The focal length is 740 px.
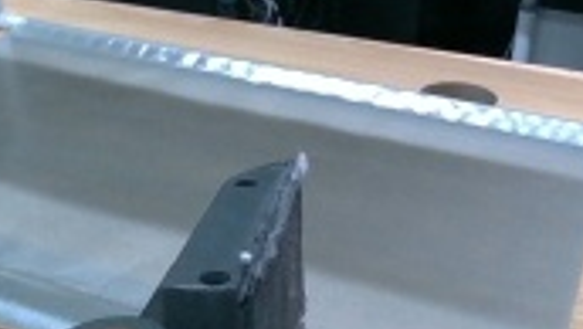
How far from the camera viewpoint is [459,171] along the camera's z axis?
0.374 m

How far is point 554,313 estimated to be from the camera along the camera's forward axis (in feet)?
0.881

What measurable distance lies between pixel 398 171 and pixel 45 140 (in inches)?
7.32

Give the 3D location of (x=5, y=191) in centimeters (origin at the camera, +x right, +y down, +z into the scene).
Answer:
(-13.0, 1.3, 35.9)

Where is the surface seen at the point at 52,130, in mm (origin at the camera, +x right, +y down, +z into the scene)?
(-127, -18, 420)

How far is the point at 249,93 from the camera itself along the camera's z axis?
46.9cm

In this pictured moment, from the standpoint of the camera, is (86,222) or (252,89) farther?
(252,89)

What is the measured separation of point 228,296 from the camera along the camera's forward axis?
0.246 feet

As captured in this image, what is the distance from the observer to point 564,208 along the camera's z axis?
1.114 ft

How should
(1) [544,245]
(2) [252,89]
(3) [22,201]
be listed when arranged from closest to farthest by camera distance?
(1) [544,245] < (3) [22,201] < (2) [252,89]

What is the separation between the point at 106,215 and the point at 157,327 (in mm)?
273

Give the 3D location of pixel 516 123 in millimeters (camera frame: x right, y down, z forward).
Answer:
(133, -24, 422)

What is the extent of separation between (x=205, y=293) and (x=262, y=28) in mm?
529

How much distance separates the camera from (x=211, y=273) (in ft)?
0.259

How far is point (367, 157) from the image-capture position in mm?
388

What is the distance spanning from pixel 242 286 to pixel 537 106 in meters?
0.413

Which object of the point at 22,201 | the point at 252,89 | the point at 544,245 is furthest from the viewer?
the point at 252,89

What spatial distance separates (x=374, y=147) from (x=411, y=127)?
0.037 m

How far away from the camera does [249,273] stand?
0.080 m

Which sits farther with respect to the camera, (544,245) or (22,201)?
(22,201)

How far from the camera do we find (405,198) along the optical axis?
1.150 ft

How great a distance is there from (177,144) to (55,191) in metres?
0.071
